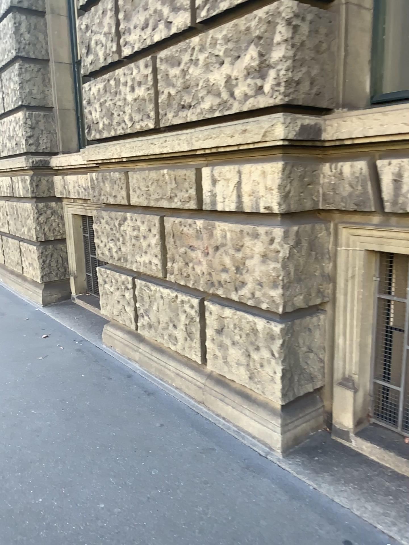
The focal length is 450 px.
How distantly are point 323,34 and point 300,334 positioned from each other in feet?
5.06

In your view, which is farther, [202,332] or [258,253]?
[202,332]

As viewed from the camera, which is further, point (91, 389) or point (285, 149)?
point (91, 389)

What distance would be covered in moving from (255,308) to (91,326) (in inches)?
111

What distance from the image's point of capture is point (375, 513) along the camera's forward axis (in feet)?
6.62

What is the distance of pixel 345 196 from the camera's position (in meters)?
2.22

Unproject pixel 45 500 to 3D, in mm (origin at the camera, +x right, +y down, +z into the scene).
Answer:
(-774, 1140, 2199)

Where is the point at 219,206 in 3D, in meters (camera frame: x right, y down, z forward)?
(0.09, -0.34, 2.55)

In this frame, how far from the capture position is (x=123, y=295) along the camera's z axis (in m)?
3.72

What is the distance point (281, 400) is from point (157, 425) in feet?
2.74

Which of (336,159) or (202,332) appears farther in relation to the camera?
(202,332)

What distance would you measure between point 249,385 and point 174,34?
211cm

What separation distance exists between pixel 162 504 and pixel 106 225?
2227 millimetres

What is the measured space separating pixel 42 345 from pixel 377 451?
309cm

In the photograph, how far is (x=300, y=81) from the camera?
7.15 feet

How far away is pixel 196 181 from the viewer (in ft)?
8.85

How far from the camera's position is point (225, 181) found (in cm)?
248

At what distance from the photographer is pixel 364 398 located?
2.53m

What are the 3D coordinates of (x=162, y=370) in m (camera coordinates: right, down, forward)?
(-0.31, 0.77, 3.33)

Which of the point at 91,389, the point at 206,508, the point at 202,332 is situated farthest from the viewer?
the point at 91,389

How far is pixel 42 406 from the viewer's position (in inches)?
122

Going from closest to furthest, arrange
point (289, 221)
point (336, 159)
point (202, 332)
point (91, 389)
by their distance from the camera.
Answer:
point (336, 159) < point (289, 221) < point (202, 332) < point (91, 389)

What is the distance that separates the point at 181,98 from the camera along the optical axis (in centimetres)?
270
